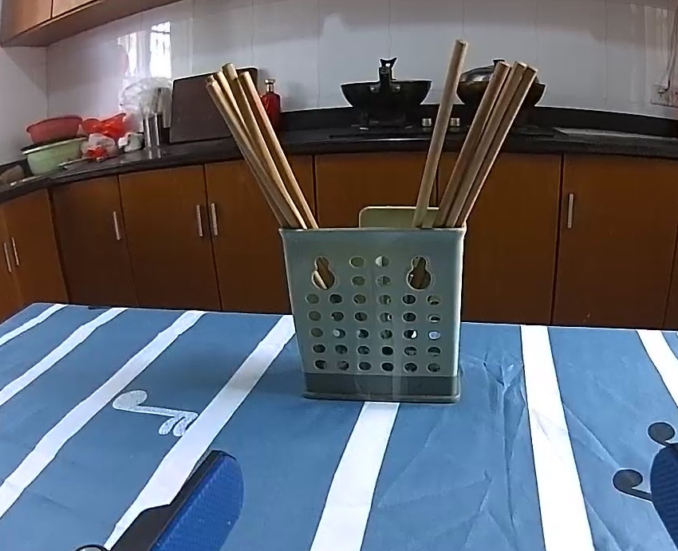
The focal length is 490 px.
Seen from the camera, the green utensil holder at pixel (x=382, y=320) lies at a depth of 37cm.
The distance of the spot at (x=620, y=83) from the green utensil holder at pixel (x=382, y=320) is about 191cm.
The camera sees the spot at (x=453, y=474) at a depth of 30cm.
